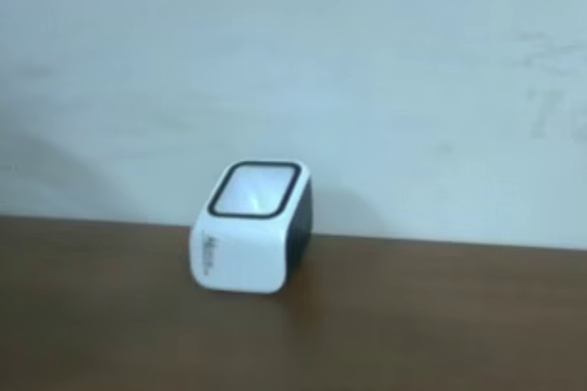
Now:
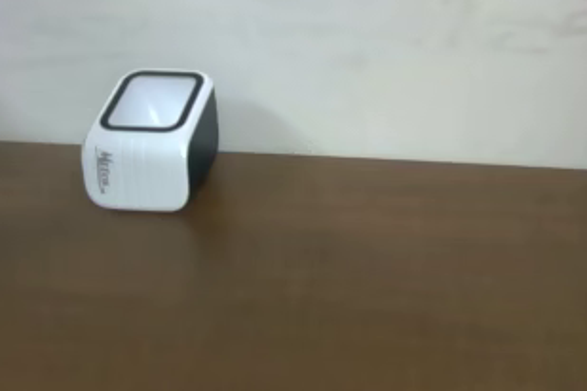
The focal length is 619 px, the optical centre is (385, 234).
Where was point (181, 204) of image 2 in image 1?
[277, 286]
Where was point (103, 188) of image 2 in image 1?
[207, 270]
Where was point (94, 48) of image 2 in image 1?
[203, 140]
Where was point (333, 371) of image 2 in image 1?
out of view
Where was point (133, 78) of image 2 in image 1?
[238, 168]
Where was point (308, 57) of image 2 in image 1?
[398, 148]
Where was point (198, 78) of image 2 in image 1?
[296, 168]
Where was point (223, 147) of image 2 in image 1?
[316, 229]
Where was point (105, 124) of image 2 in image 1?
[211, 211]
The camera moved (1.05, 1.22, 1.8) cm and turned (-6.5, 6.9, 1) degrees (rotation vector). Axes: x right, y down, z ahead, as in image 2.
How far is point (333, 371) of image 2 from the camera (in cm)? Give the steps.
In image 1: out of view, so can't triangulate
Estimated depth ~ 35.9 cm
